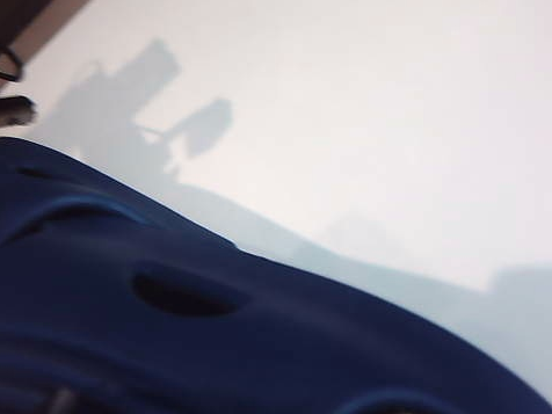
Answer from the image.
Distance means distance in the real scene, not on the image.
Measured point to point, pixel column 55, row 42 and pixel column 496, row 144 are 22.5 inches apart.
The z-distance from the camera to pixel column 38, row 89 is 25.2 inches.
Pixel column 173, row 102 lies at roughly 19.8 inches from the camera.
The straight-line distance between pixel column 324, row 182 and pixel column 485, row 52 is 5.6 inches.
